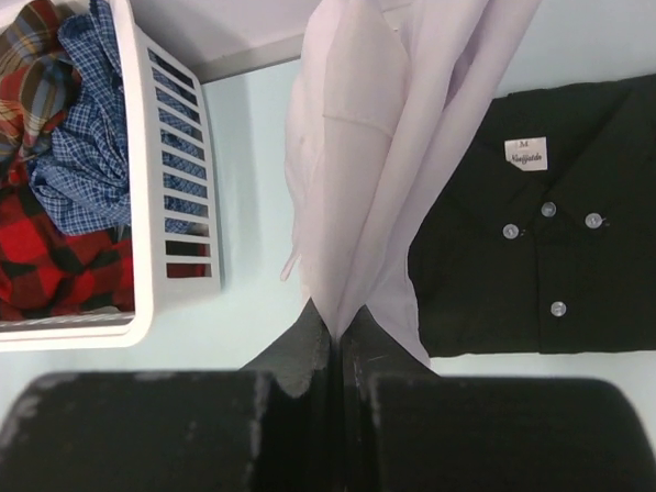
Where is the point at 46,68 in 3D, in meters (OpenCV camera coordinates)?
(-0.225, -0.142, 0.346)

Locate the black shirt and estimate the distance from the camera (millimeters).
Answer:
(534, 242), 345 millimeters

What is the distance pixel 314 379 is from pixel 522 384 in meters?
0.043

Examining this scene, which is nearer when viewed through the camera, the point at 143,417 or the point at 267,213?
the point at 143,417

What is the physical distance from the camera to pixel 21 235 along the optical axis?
0.442 meters

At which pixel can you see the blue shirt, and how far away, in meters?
(89, 154), 0.364 meters

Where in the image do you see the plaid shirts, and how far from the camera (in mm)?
(29,253), 445 mm

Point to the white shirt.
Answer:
[358,142]

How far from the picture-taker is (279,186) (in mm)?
454

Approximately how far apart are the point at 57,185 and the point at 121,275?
0.109m

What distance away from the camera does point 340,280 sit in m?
0.113

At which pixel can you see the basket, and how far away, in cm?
[173, 242], 38.4 cm

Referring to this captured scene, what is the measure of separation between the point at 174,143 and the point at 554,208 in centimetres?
33.6

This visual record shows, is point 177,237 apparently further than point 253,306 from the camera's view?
No

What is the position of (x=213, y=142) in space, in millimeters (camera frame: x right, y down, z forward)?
(-127, -116, 482)

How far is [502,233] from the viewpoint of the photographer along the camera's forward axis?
351 mm

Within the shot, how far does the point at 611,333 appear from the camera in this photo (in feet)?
1.083

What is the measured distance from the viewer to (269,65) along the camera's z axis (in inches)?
18.38

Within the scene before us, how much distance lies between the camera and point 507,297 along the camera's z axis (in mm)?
353

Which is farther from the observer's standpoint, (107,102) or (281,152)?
(281,152)

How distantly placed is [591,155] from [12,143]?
0.494 m

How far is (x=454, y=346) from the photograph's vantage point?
0.373 metres
